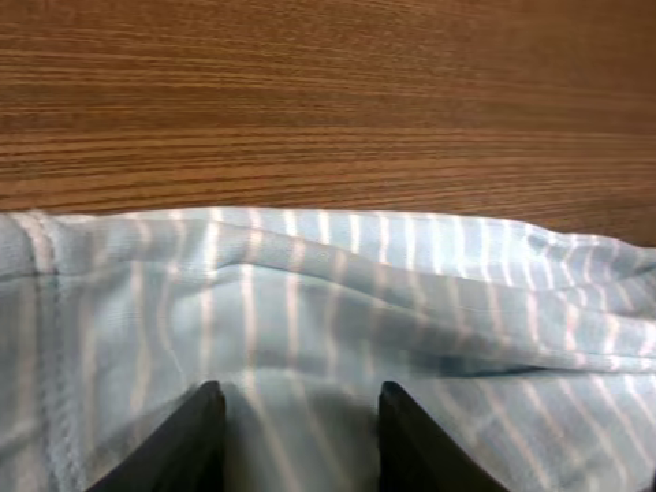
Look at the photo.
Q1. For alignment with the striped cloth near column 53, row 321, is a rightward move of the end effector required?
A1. no

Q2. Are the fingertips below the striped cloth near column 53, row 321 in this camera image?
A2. yes

